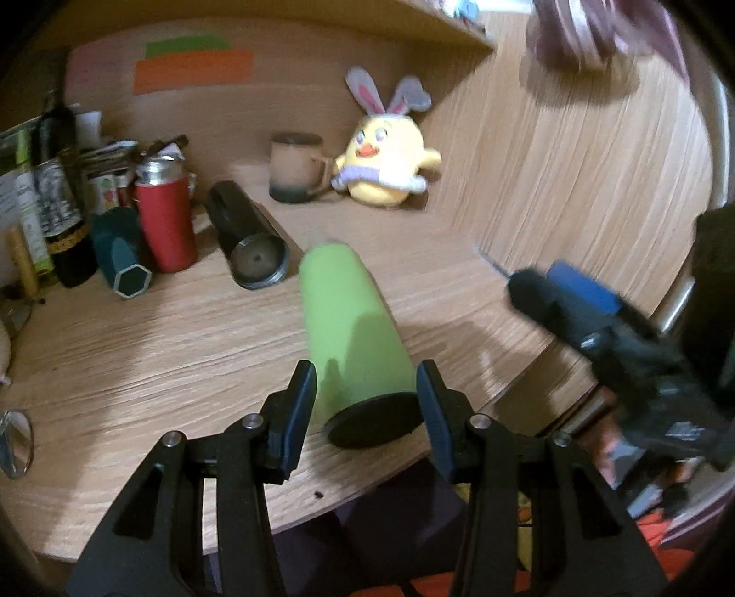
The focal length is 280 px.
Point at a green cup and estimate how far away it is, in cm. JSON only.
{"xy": [366, 374], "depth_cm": 13.9}
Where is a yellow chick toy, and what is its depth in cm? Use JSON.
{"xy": [379, 166], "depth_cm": 43.6}
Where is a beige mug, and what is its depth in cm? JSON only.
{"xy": [299, 166], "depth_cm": 41.1}
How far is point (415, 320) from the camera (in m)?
0.28
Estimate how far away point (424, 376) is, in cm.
10.2
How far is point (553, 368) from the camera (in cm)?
36.4
